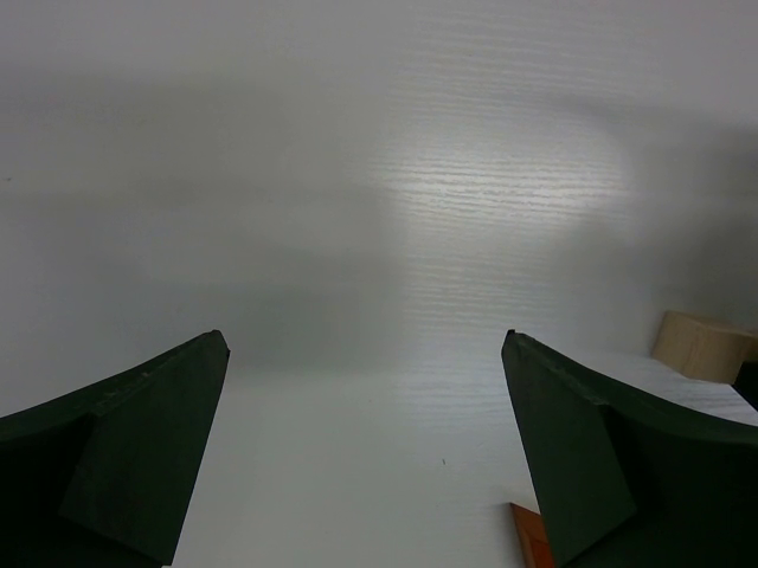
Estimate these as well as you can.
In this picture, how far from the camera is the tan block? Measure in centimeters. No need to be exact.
Close to 24 cm.
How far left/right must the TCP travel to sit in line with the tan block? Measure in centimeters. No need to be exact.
I'd say 17 cm to the right.
